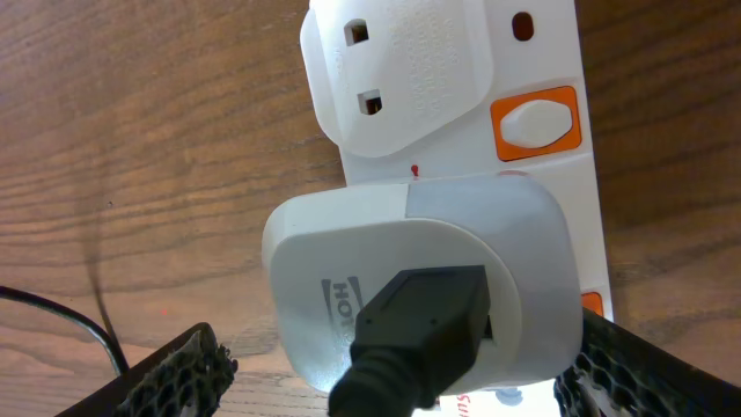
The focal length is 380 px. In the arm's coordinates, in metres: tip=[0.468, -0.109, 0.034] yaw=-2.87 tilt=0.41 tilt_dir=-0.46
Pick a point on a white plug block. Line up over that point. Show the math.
White plug block: at (400, 64)
Where the gripper would land: (366, 344)
Gap right in the picture ≈ 0.003 m
Gap up in the picture ≈ 0.071 m
Picture right, in the arm's axes = (cos(yaw), sin(yaw)) = (cos(-2.87), sin(-2.87)) = (-0.963, -0.268)
Picture up, in the arm's axes = (-sin(yaw), cos(yaw)) = (0.268, -0.963)
Move = gap right · picture right + gap up · picture up = 0.003 · (-0.963, -0.268) + 0.071 · (0.268, -0.963) = (0.016, -0.069) m
New position = tip + move = (0.468, -0.109) + (0.016, -0.069) = (0.484, -0.178) m
Length of the move = √(0.016² + (-0.069)²) = 0.071 m
Lined up already (within 0.02 m)? 0.071 ≥ 0.02, so no
